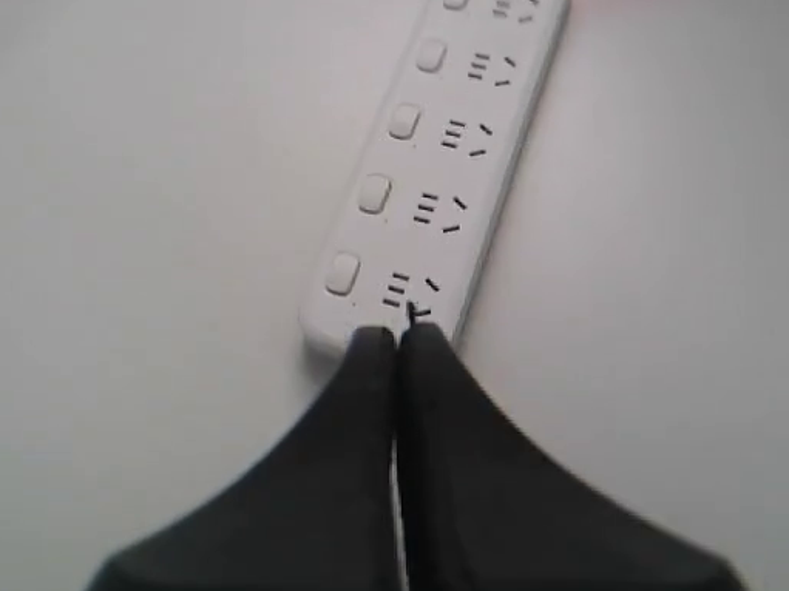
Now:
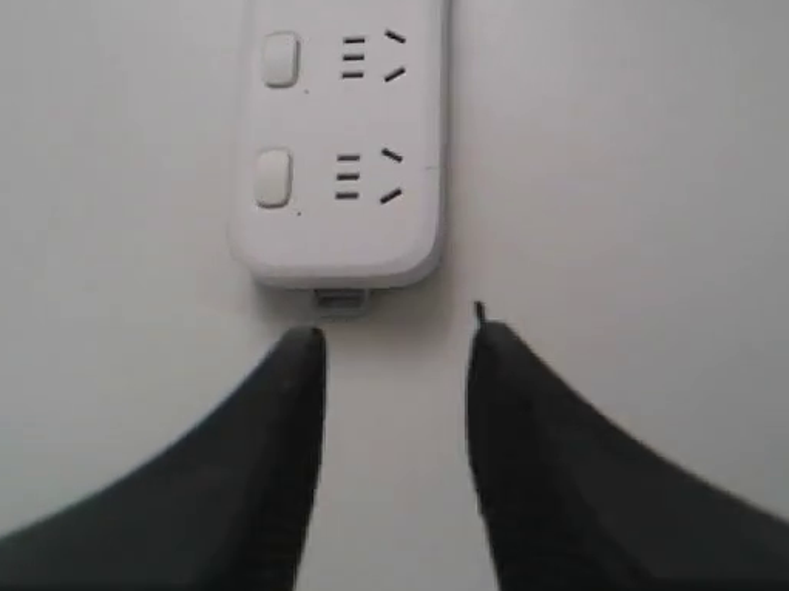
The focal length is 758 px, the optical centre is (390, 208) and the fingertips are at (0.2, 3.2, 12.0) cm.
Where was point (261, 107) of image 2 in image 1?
[350, 222]
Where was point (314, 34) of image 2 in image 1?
[404, 182]
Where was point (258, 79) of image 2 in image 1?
[354, 203]
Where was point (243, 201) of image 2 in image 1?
[316, 283]
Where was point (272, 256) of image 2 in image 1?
[326, 327]
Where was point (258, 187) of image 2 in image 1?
[330, 277]
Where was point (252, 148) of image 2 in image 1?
[334, 249]
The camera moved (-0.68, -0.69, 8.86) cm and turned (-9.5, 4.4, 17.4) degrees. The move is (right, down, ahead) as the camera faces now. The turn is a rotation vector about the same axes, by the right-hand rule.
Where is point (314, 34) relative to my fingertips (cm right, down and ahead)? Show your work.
In image 1: (404, 182)
Lens distortion: small
With the camera's turn undone = (404, 182) rotated by (9.5, -4.4, -17.4) degrees = (318, 62)
Shift in y = 62 − 34 = 28 px
Pixels from centre = 62 − 208 = -146 px
Depth = (focal length × move down − pixels from centre × move ahead) ÷ shift = (758 × (-0.69) − (-146) × 8.86) ÷ 28 = (-523.02 − (-1293.56)) ÷ 28 = 770.54 ÷ 28 = 27.5 cm
Right of the camera = (x − centre x) × depth ÷ focal length = (314 − 390) × 27.5 ÷ 758 = -2.8 cm
Down from the camera = (y − centre y) × depth ÷ focal length = (34 − 208) × 27.5 ÷ 758 = -6.3 cm
Offset = (right, down, depth) − fingertips = (-2.8, -6.3, 27.5) − (0.2, 3.2, 12.0) = (-3.0, -9.5, 15.5) cm
Is that point where the fingertips would close? no
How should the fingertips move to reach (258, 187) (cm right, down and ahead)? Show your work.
In image 1: (330, 277)
Lens distortion: small
With the camera's turn undone = (330, 277) rotated by (9.5, -4.4, -17.4) degrees = (277, 177)
Shift in x = 277 − 258 = 19 px
Pixels from centre = 277 − 390 = -113 px
Depth = (focal length × move right − pixels from centre × move ahead) ÷ shift = (758 × (-0.68) − (-113) × 8.86) ÷ 19 = (-515.44 − (-1001.18)) ÷ 19 = 485.74 ÷ 19 = 25.6 cm
Right of the camera = (x − centre x) × depth ÷ focal length = (258 − 390) × 25.6 ÷ 758 = -4.5 cm
Down from the camera = (y − centre y) × depth ÷ focal length = (187 − 208) × 25.6 ÷ 758 = -0.7 cm
Offset = (right, down, depth) − fingertips = (-4.5, -0.7, 25.6) − (0.2, 3.2, 12.0) = (-4.7, -3.9, 13.6) cm
Is that point where the fingertips would close? no
